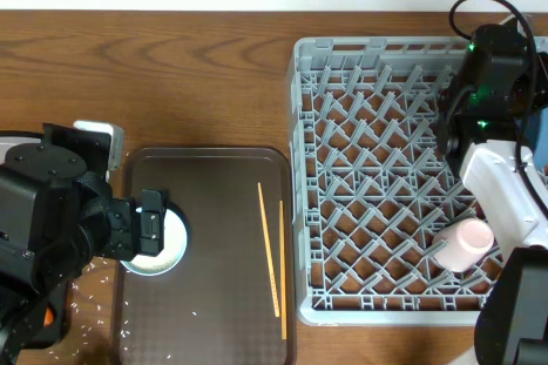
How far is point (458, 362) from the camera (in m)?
0.60
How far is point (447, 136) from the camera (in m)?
0.63
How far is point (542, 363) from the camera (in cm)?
46.0
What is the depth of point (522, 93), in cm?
67.8
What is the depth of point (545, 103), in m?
0.68
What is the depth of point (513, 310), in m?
0.45
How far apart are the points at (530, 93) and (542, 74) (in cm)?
2.6
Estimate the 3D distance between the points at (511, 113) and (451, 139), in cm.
13.1
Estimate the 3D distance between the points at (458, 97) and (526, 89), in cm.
9.7
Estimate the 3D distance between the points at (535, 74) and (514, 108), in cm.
4.8
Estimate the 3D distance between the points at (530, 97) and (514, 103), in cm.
2.7
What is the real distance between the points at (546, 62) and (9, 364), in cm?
68.9
